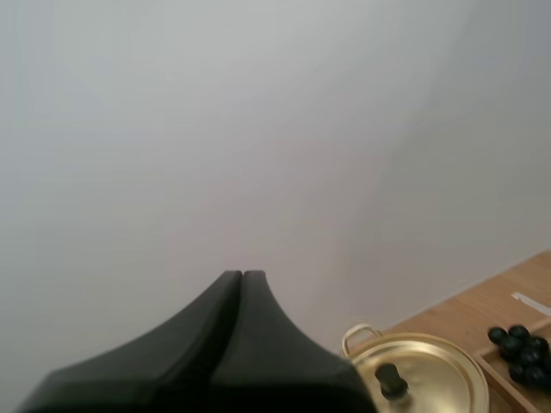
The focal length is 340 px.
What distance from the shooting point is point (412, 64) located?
1.606 ft

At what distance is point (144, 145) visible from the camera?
46.7 cm

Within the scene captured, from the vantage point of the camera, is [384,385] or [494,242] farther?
[494,242]

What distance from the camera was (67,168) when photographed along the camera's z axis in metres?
0.461

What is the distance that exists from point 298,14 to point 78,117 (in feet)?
1.090

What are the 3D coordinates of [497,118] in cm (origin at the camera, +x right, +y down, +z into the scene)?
(33.5, -13.6, 51.5)

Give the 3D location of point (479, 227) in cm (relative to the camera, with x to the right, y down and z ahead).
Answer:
(32.5, 3.6, 54.4)

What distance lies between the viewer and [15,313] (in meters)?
0.493

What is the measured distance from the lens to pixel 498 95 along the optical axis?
50.9cm

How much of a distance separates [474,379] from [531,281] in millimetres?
278

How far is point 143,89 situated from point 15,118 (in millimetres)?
172

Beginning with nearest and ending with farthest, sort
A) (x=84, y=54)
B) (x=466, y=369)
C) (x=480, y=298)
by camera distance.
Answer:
(x=466, y=369) < (x=84, y=54) < (x=480, y=298)

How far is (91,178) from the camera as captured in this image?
0.467m

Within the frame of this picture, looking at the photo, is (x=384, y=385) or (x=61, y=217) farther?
(x=61, y=217)

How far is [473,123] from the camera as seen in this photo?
0.513 m

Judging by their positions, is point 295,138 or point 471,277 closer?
point 295,138

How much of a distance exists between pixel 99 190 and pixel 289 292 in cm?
32.1

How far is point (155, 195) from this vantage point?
0.482 metres

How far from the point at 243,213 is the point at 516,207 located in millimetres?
446

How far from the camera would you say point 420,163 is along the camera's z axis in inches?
20.29

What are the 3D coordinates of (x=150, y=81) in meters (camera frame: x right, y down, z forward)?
(-0.179, -0.169, 0.453)

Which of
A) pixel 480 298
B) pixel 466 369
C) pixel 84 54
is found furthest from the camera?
pixel 480 298

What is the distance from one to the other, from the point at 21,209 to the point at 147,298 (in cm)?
21.5
